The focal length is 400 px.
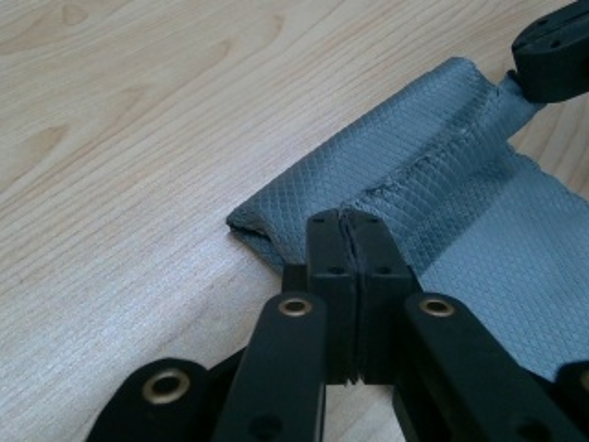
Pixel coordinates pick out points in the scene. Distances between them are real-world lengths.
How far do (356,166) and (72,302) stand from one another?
0.10 m

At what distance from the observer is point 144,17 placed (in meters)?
0.19

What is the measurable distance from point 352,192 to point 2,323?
0.12 metres

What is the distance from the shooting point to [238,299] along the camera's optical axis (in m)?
0.14

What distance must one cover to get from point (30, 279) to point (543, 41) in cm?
18.6

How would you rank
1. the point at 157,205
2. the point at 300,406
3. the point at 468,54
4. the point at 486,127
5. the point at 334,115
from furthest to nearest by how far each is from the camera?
the point at 468,54, the point at 334,115, the point at 157,205, the point at 486,127, the point at 300,406

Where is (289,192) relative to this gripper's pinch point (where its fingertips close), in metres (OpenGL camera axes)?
(-0.013, 0.016, -0.005)

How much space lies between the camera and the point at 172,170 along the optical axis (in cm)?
15.6

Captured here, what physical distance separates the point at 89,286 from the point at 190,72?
4.05 inches

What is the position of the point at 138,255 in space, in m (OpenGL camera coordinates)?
(-0.054, -0.012, -0.139)

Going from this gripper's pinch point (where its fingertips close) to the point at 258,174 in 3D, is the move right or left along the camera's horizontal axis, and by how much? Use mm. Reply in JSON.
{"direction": "left", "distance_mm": 26}

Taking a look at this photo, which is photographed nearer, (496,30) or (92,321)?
(92,321)

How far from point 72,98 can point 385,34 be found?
0.15m

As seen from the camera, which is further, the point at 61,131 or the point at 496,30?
the point at 496,30

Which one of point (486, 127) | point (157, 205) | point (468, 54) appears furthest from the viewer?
point (468, 54)

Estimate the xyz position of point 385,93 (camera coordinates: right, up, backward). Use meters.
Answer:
(0.043, 0.060, -0.186)

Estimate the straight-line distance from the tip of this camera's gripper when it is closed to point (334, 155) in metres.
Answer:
0.04

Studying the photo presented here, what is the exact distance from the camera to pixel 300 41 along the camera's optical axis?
197mm

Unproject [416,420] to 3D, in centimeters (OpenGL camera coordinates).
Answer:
(2.1, -3.4, -6.7)

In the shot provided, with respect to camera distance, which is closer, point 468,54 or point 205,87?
point 205,87

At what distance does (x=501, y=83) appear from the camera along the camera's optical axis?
0.445 ft

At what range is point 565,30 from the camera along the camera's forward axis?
126 millimetres

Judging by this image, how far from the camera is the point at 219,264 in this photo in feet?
0.46

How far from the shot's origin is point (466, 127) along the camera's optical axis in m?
0.13

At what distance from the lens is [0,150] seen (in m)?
0.15

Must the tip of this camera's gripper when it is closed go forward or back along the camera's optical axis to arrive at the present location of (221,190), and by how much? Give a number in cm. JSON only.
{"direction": "forward", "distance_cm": 4.0}

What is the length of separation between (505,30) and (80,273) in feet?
0.79
